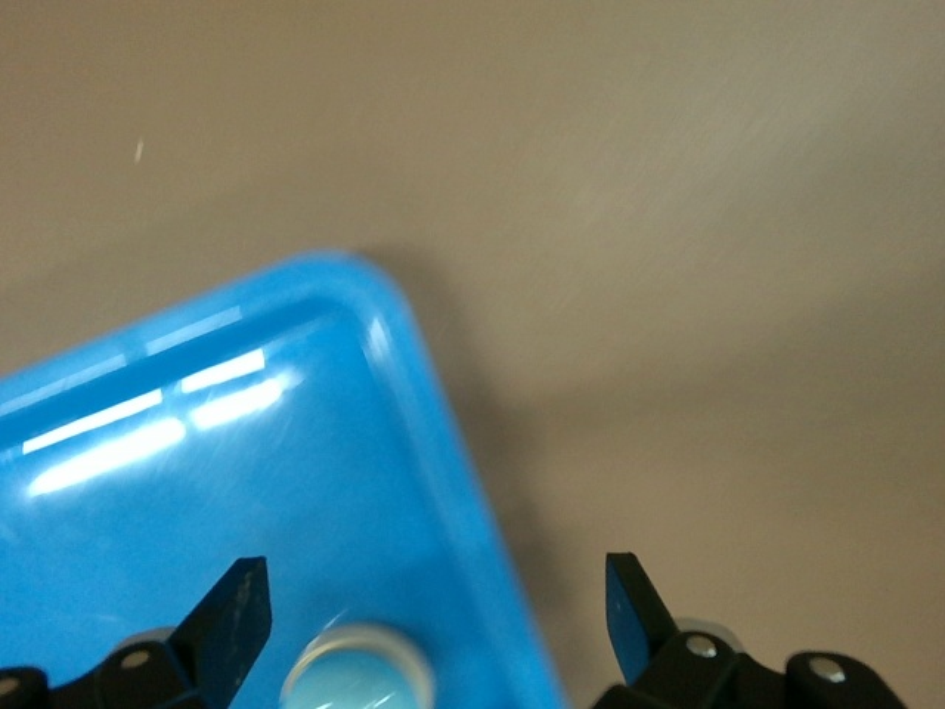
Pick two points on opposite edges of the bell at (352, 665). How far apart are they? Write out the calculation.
Real size: about 5.7 cm
Edges: (294, 665), (428, 665)
Apparent size = 428 - 294 = 134 px
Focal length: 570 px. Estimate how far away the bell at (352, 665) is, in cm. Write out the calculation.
Depth = focal length * real size / apparent size = 570 * 5.7 / 134 = 24.2 cm
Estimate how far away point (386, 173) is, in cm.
23.8
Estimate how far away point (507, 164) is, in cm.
23.5
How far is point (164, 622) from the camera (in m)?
0.257
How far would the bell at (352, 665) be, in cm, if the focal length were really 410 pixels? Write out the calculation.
Depth = focal length * real size / apparent size = 410 * 5.7 / 134 = 17.4 cm
